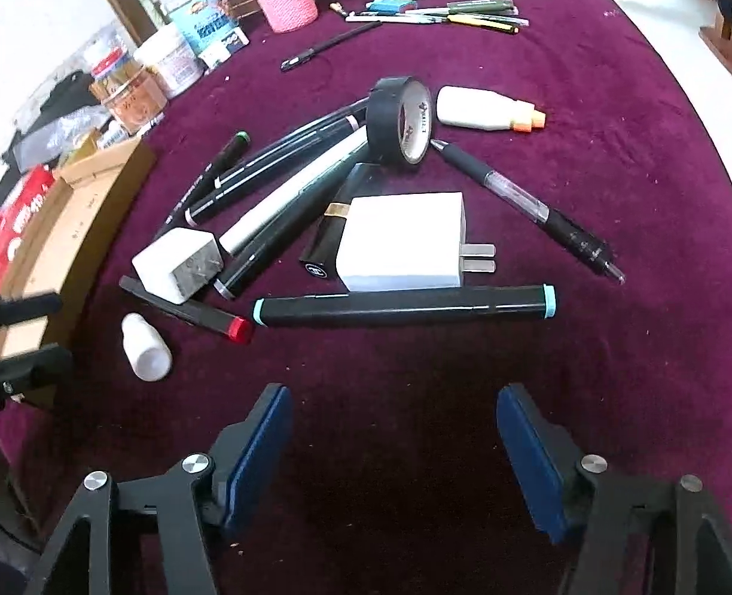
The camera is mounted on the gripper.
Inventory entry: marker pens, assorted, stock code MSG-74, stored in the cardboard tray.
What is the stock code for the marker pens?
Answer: MSG-74
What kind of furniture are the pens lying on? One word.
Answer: Table
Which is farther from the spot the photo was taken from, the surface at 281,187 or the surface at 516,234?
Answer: the surface at 281,187
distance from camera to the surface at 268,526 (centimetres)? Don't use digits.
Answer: fourteen centimetres
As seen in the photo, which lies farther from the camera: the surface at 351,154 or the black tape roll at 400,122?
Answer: the surface at 351,154
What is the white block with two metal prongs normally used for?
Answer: It plugs into a wall socket to charge electronic devices.
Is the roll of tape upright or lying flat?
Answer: The roll of tape is standing upright on its edge.
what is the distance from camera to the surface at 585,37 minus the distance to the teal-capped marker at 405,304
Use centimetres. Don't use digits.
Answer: nine centimetres
